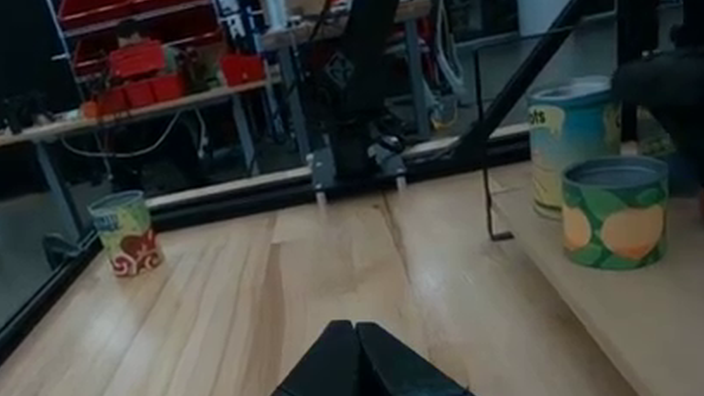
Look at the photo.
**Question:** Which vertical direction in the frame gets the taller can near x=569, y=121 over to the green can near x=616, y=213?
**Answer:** Down.

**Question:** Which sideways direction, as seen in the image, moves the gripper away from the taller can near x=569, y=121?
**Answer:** Left.

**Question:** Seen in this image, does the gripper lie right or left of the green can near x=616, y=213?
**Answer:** Left.

